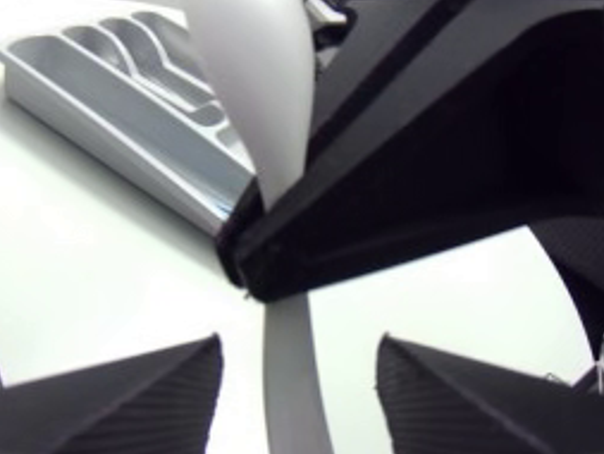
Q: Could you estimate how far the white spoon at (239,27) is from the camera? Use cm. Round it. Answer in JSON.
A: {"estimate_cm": 8}
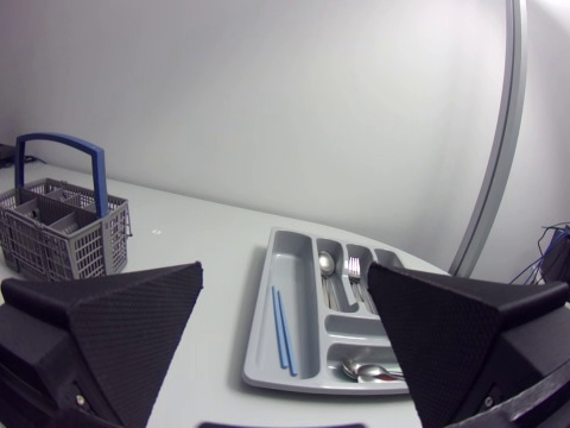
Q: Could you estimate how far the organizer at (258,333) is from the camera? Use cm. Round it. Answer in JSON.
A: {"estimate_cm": 30}
